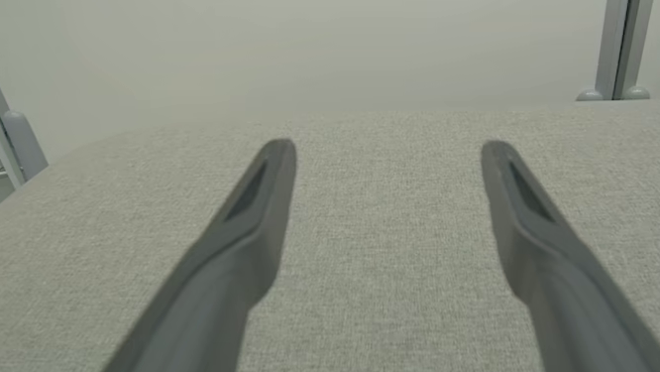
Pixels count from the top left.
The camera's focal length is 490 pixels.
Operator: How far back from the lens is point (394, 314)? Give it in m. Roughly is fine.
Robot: around 0.25 m
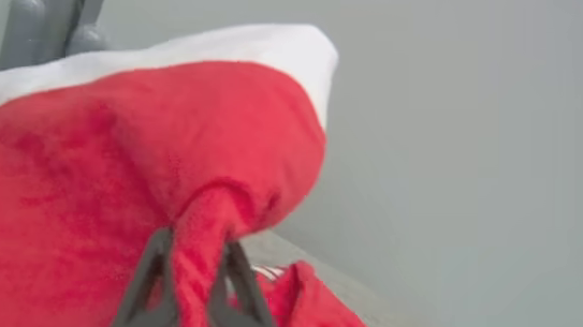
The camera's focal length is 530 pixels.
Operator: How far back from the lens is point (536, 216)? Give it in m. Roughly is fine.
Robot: around 0.58 m
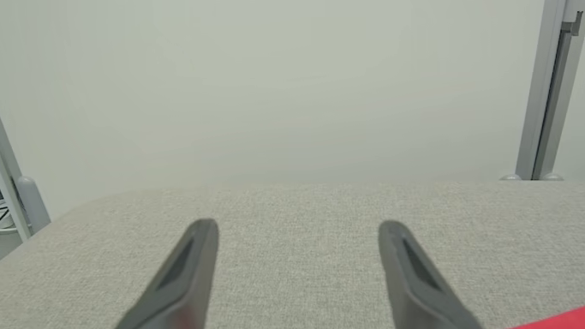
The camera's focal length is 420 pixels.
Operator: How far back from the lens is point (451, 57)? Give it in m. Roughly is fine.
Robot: around 0.67 m
